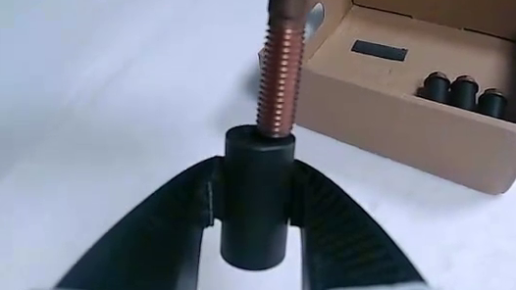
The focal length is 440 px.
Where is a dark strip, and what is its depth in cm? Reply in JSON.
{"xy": [361, 47], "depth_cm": 42.8}
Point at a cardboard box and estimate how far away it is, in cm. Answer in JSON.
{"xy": [494, 25], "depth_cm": 41.3}
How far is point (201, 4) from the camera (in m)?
0.53
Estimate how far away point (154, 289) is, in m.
0.08
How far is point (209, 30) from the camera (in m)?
0.48
